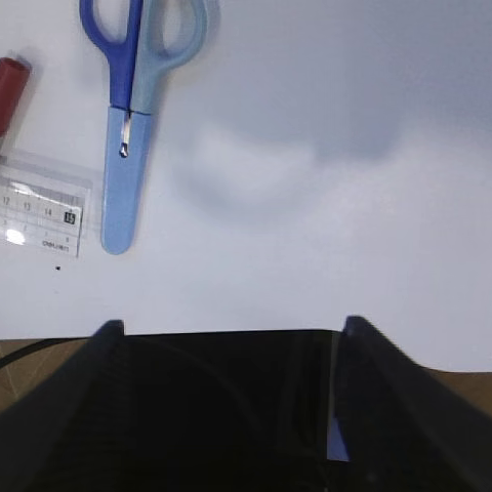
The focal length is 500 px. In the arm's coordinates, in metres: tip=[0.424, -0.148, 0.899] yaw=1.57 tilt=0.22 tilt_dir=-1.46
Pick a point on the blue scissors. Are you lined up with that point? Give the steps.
Blue scissors: pixel (137, 66)
Where the gripper would land: (279, 179)
Offset right in the image ~ -0.058 m
Offset up in the image ~ 0.045 m
Image right, in the arm's axes = (cos(yaw), sin(yaw)) = (cos(1.57), sin(1.57)) = (0.001, 1.000)
Image up, in the arm's axes = (-sin(yaw), cos(yaw)) = (-1.000, 0.001)
Move = offset right * image right + offset up * image up = -0.058 * (0.001, 1.000) + 0.045 * (-1.000, 0.001) = (-0.045, -0.058) m
Goal = tip + move = (0.424, -0.148) + (-0.045, -0.058) = (0.379, -0.206) m
Distance to move = sqrt((-0.045)**2 + (-0.058)**2) = 0.073 m
Lined up (within 0.02 m)? 0.073 >= 0.02, so no
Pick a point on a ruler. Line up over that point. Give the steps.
Ruler: pixel (26, 214)
Where the gripper would land: (279, 179)
Offset right in the image ~ -0.115 m
Offset up in the image ~ -0.021 m
Image right, in the arm's axes = (cos(yaw), sin(yaw)) = (cos(1.57), sin(1.57)) = (0.001, 1.000)
Image up, in the arm's axes = (-sin(yaw), cos(yaw)) = (-1.000, 0.001)
Move = offset right * image right + offset up * image up = -0.115 * (0.001, 1.000) + (-0.021) * (-1.000, 0.001) = (0.021, -0.115) m
Goal = tip + move = (0.424, -0.148) + (0.021, -0.115) = (0.445, -0.263) m
Distance to move = sqrt(0.021**2 + (-0.115)**2) = 0.117 m
Lined up to begin with (within 0.02 m)? 0.117 >= 0.02, so no
